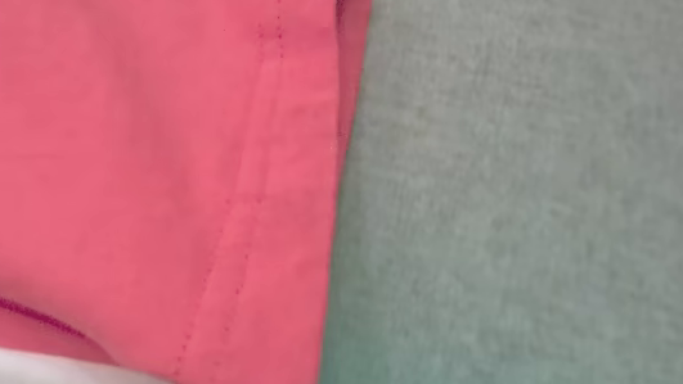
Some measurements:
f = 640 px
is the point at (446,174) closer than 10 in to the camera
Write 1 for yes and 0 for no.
1
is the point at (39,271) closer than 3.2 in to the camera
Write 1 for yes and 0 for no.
0
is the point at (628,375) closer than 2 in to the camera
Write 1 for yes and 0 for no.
0
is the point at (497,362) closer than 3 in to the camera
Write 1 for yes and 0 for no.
0
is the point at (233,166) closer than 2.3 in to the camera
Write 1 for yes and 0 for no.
0
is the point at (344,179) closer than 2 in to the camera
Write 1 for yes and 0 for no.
0
